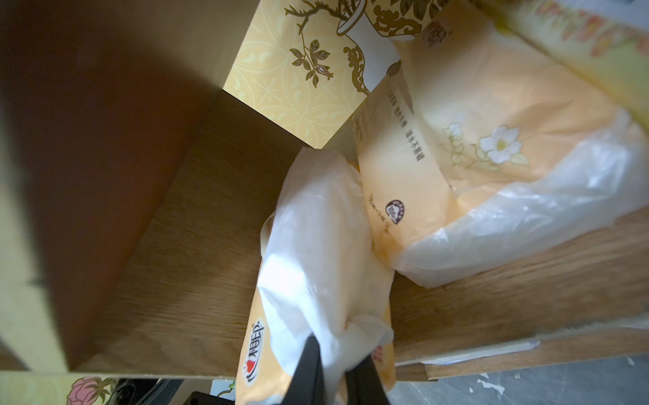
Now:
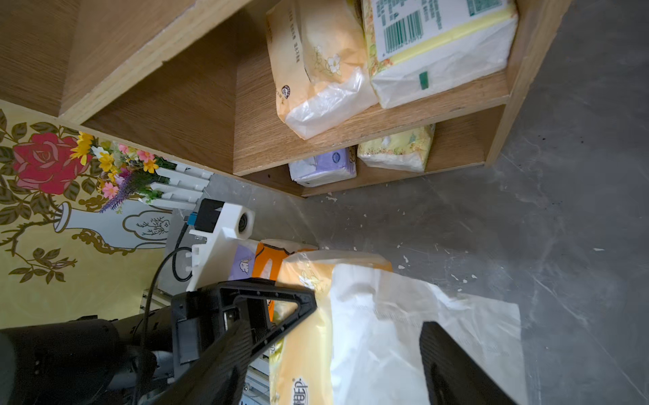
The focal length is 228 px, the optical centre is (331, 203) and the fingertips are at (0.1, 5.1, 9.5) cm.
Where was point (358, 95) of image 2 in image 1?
[611, 201]
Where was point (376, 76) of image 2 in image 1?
out of view
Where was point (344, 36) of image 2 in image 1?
[519, 85]
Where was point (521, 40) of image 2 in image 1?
out of view
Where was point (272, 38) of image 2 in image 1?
[365, 141]
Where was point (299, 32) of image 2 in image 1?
[413, 114]
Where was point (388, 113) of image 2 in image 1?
out of view
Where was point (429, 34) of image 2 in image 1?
out of view
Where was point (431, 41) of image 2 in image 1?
out of view
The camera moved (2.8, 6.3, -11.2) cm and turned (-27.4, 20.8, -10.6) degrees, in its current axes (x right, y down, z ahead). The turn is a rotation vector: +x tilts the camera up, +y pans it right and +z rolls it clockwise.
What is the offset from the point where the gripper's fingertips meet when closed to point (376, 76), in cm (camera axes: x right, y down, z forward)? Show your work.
Match in image 1: out of view, so can't triangulate
Estimated depth ≈ 17.3 cm
Right of the camera ≈ 3.4 cm
Down from the camera ≈ -9.0 cm
From the fingertips = (right, down, depth) − fingertips = (3.4, -9.0, 17.3) − (0.1, 5.1, 9.5) = (3.3, -14.1, 7.8) cm
If I closed now, would that point be between the fingertips? no
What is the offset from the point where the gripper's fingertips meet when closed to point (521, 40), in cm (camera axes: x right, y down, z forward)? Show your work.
Match in image 1: out of view, so can't triangulate
Estimated depth ≈ 14.3 cm
Right of the camera ≈ 11.9 cm
Down from the camera ≈ -9.6 cm
From the fingertips = (right, down, depth) − fingertips = (11.9, -9.6, 14.3) − (0.1, 5.1, 9.5) = (11.8, -14.7, 4.8) cm
If I closed now, would that point be between the fingertips? no
